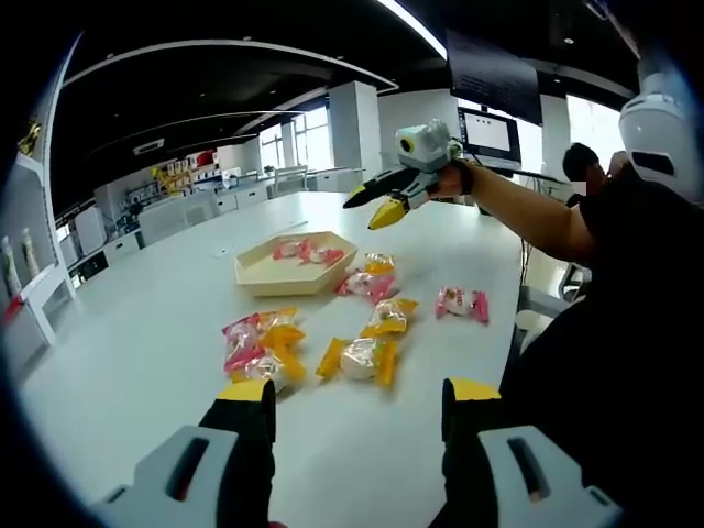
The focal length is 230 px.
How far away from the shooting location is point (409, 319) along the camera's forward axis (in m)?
0.26

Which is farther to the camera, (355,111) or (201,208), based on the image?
(355,111)

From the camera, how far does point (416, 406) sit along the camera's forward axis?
158mm

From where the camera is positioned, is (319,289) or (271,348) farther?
(319,289)

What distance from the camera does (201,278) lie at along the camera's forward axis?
39.0cm

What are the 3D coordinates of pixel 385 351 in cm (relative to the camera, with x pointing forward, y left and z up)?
(19.4, -2.3, -7.2)

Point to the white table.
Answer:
(132, 330)

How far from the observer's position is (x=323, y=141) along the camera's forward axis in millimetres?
4951

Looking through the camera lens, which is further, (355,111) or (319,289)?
(355,111)

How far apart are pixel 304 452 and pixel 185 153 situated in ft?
24.73

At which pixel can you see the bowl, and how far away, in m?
(295, 266), 0.392 m

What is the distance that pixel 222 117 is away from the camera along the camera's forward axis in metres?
3.79

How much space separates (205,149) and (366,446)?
763.9 centimetres

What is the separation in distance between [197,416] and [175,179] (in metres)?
7.13

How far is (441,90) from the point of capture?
3331 millimetres

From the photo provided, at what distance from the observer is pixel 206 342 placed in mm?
232

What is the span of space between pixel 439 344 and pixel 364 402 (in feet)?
0.32

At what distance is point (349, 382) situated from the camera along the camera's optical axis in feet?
0.61

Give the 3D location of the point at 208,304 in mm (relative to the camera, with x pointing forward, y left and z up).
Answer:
(309, 238, -55)
